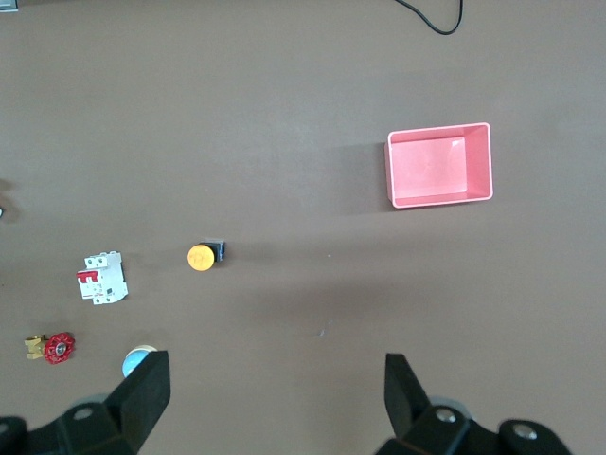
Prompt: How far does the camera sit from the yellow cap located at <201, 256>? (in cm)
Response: 54.8

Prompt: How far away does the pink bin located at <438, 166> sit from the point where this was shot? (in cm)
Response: 59.0

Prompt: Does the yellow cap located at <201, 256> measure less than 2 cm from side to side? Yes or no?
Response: no

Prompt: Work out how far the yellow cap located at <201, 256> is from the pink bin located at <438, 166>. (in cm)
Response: 40.0

